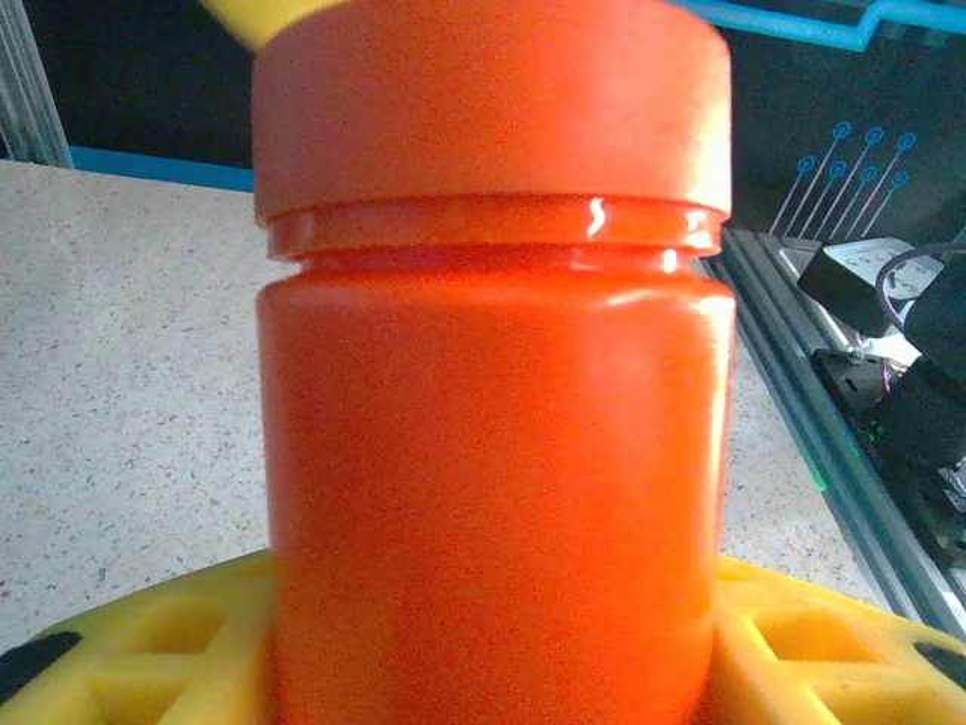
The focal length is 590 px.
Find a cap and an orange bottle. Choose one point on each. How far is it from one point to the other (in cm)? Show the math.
Cap: pixel (387, 98), depth: about 4.9 cm
Orange bottle: pixel (491, 180), depth: about 5.0 cm
Offset across the image: about 1.1 cm
Depth offset = 5.0 - 4.9 = 0.1 cm
Straight-line distance = sqrt(offset across the image^2 + depth offset^2) = sqrt(1.1^2 + 0.1^2) = 1.1 cm
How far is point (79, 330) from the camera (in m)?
0.401
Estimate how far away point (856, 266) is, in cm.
54.6
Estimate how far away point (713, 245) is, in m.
0.063
